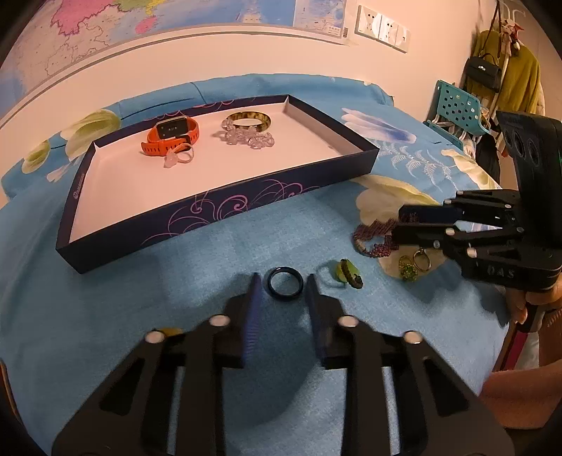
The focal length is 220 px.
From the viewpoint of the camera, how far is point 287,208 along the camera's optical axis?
0.171 meters

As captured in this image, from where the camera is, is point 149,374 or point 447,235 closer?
point 149,374

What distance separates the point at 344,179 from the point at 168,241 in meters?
0.165

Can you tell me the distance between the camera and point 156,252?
131 mm

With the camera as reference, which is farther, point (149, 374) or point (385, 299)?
point (385, 299)

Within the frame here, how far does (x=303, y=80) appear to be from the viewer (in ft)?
1.255

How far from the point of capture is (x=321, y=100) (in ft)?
1.233

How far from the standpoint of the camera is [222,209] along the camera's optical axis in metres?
0.149

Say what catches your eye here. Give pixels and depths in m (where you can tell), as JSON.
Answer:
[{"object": "blue cloth", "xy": [176, 298], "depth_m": 0.114}, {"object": "green ring", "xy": [348, 274]}, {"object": "tray", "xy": [211, 214], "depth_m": 0.146}, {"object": "watch", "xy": [172, 135]}]

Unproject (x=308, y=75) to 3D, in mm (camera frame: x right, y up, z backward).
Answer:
(58, 333, -390)

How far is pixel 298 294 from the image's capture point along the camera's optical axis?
125 millimetres

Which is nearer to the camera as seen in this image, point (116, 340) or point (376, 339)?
point (376, 339)

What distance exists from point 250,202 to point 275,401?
13.3 centimetres

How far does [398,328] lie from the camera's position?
11.3 centimetres

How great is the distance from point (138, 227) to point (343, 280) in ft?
0.449

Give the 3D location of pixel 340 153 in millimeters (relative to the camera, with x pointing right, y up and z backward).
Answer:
(69, 88, -241)

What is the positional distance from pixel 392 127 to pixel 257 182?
33.4 cm

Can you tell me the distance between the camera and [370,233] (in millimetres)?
163
